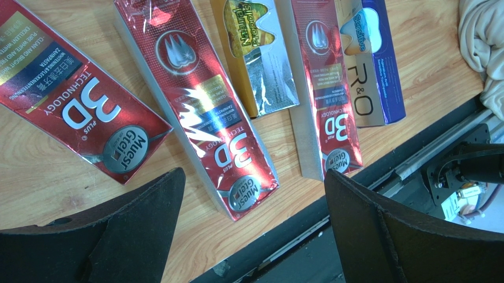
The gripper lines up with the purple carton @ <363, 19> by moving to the right.
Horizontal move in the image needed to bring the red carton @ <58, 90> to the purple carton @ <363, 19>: right.
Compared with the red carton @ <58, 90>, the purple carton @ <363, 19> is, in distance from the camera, farther.
